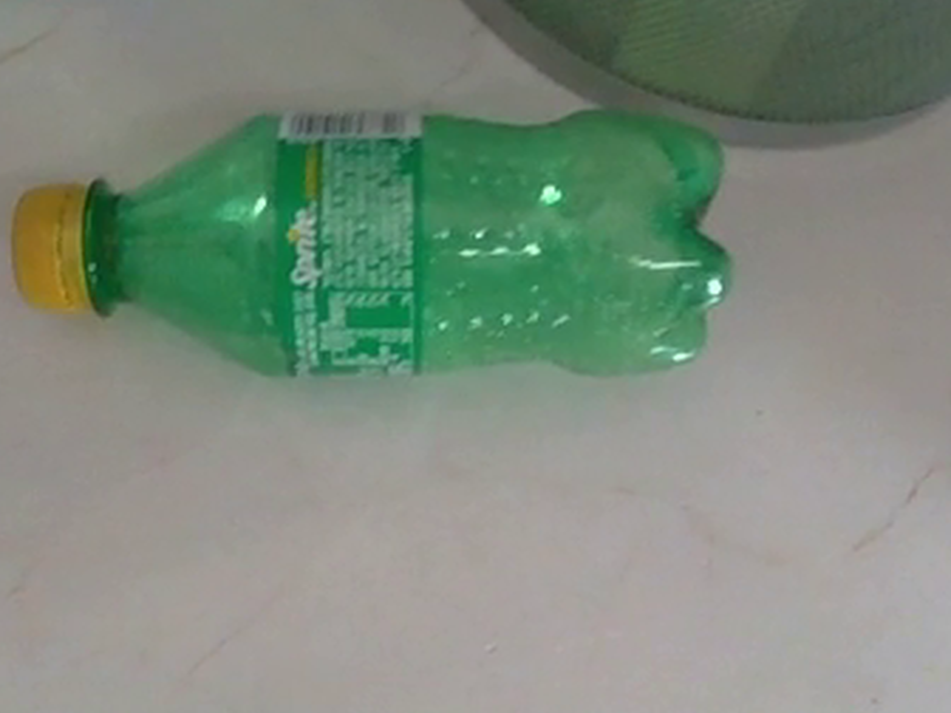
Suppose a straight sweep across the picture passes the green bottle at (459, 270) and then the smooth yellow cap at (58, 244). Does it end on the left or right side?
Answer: left
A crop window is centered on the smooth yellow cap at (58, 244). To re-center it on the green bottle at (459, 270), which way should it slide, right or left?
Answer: right
